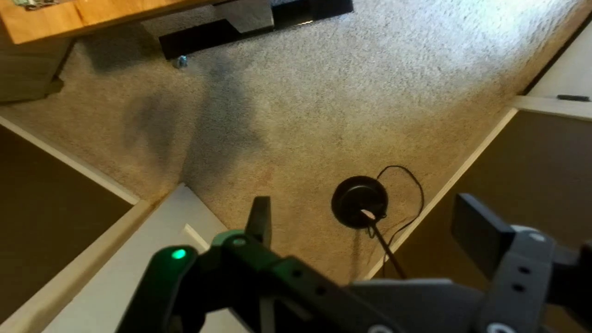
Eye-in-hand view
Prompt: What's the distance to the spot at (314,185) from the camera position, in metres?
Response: 1.36

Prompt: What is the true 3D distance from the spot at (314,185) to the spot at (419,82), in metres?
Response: 0.55

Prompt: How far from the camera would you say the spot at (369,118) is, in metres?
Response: 1.29

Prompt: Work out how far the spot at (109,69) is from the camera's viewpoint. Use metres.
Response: 1.20

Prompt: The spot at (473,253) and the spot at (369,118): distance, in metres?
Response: 1.19

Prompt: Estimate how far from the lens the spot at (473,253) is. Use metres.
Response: 0.14

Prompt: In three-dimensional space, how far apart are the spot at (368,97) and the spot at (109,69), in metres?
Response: 0.93

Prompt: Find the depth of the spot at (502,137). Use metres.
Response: 1.26

